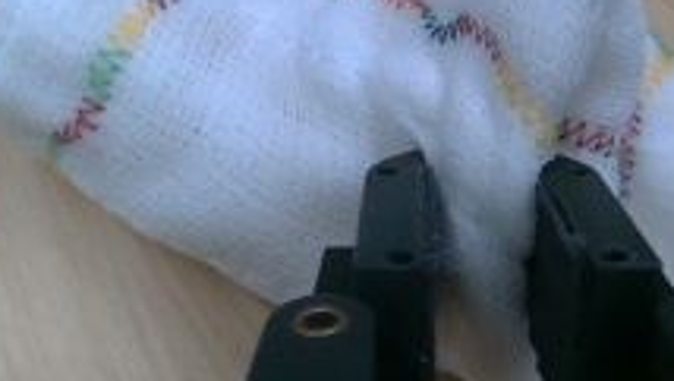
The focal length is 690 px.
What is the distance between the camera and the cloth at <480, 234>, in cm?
9 centimetres
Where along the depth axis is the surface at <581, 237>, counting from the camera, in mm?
74 millimetres
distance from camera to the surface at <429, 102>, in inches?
4 inches
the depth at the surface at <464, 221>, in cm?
9 centimetres
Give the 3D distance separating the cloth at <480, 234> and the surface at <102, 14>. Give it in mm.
62 millimetres
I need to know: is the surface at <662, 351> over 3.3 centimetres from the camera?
yes
